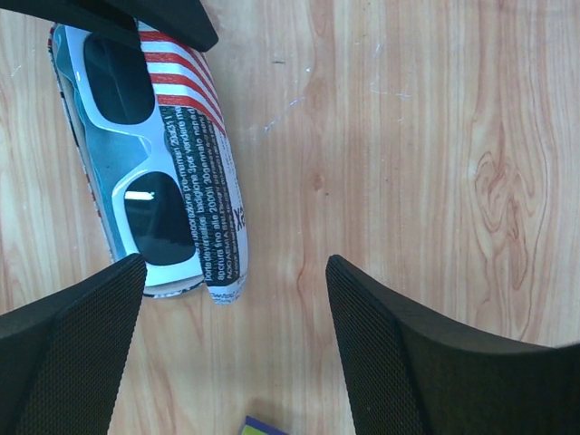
Is the spot at pixel (527, 85) nearer the camera than the spot at pixel (127, 314) is?
[A] Yes
[B] No
Answer: [B] No
How far are the spot at pixel (242, 390) and the spot at pixel (127, 314) from each other?
[A] 5 in
[B] 9 in
Answer: [A] 5 in
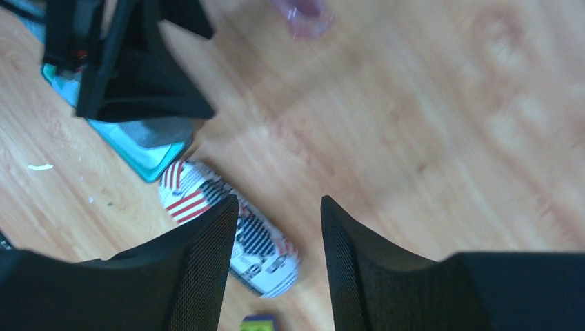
Is the spot at pixel (412, 80) nearer the camera than the spot at pixel (95, 127) is?
[A] Yes
[B] No
Answer: [A] Yes
How far are the spot at pixel (95, 127) and the spot at pixel (444, 78) from each other?
[A] 13 in
[B] 27 in
[C] 39 in
[D] 19 in
Answer: [A] 13 in
